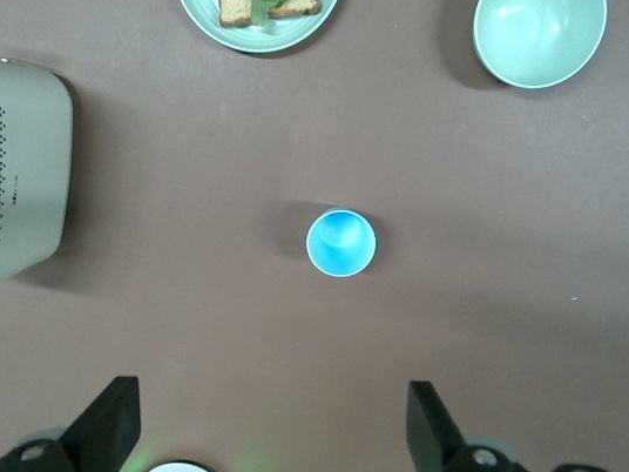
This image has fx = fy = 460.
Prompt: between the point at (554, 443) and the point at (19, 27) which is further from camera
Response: The point at (554, 443)

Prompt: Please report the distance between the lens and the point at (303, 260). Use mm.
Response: 606mm

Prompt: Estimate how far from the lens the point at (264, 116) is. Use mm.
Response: 563mm

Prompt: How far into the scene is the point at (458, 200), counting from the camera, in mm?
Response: 580mm

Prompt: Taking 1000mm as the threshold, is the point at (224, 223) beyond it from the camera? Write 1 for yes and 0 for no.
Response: 0

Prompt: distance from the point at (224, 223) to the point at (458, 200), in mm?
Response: 302mm

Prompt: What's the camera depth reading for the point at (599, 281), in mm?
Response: 599mm

